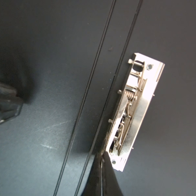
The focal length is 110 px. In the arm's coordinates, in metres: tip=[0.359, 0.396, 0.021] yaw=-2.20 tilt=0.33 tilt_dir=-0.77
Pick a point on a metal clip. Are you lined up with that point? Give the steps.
Metal clip: at (136, 109)
Going straight down, the gripper lands at: (99, 151)
Error right in the picture ≈ 0.031 m
Error up in the picture ≈ 0.040 m
Picture right, in the arm's axes = (cos(yaw), sin(yaw)) = (cos(-2.20), sin(-2.20)) = (-0.589, -0.808)
Picture up, in the arm's axes = (-sin(yaw), cos(yaw)) = (0.808, -0.589)
Move = error right · picture right + error up · picture up = 0.031 · (-0.589, -0.808) + 0.040 · (0.808, -0.589) = (0.014, -0.049) m
Goal = tip + move = (0.359, 0.396) + (0.014, -0.049) = (0.373, 0.347) m
Distance to move = √(0.014² + (-0.049)²) = 0.051 m
Lined up (within 0.02 m)? 0.051 ≥ 0.02, so no
